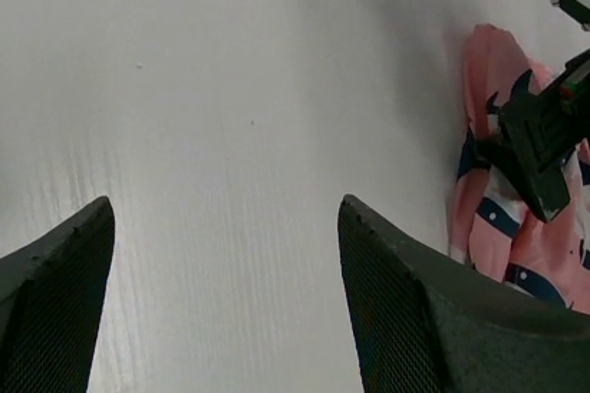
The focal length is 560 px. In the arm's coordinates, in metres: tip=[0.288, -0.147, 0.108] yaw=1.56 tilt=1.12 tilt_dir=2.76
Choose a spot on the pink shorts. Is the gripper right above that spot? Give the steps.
Pink shorts: at (541, 260)
Going straight down, the gripper lands at: (72, 211)
Error right in the picture ≈ 0.350 m
Error up in the picture ≈ -0.039 m
Picture right, in the arm's axes = (cos(yaw), sin(yaw)) = (cos(1.56), sin(1.56)) = (0.011, 1.000)
Picture up, in the arm's axes = (-sin(yaw), cos(yaw)) = (-1.000, 0.011)
Move = error right × picture right + error up × picture up = 0.350 × (0.011, 1.000) + (-0.039) × (-1.000, 0.011) = (0.043, 0.350) m
New position = tip + move = (0.288, -0.147) + (0.043, 0.350) = (0.331, 0.203) m
Distance to move = √(0.043² + 0.350²) = 0.353 m
Lined up (within 0.02 m)? 0.353 ≥ 0.02, so no
